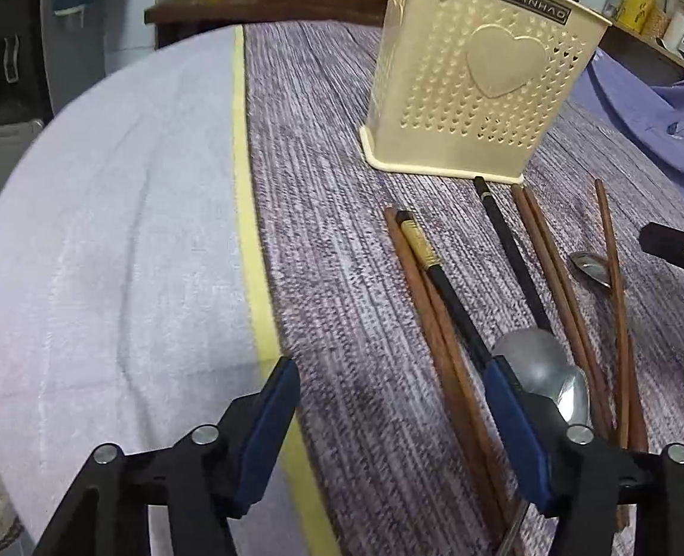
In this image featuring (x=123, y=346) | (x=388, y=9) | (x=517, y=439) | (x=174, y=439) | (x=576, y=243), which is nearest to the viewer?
(x=517, y=439)

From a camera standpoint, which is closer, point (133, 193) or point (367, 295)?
point (367, 295)

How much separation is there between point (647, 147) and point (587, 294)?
25.24 inches

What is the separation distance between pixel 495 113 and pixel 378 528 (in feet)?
0.808

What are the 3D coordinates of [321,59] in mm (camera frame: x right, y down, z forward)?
(-31, -255, 378)

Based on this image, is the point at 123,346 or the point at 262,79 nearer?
the point at 123,346

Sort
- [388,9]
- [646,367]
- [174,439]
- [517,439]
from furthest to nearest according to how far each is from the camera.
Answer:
1. [388,9]
2. [646,367]
3. [174,439]
4. [517,439]

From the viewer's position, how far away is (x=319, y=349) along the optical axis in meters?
0.159

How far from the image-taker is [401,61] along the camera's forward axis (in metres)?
0.186

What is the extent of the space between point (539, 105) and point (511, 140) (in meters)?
0.035

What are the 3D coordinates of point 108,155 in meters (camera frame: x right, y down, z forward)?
(-0.179, -0.088, 0.225)

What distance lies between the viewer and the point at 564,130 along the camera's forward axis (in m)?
0.373

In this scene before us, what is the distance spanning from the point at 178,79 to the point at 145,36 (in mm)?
619

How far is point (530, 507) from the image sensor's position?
11.9cm

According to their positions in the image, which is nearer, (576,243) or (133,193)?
(133,193)

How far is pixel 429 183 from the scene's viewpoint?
24.7 cm

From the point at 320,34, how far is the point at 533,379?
0.504m

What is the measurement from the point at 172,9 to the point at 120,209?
2.283 feet

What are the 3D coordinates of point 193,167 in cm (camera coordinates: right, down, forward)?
(-10.1, -7.2, 22.4)

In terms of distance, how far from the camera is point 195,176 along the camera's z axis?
219 mm

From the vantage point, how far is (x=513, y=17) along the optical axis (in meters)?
0.156

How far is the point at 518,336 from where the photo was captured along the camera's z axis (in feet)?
0.532

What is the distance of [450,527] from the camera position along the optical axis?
0.115 metres
